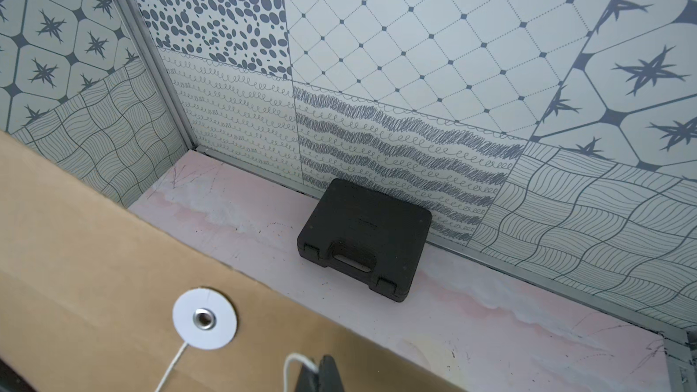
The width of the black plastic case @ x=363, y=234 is 22.5 cm.
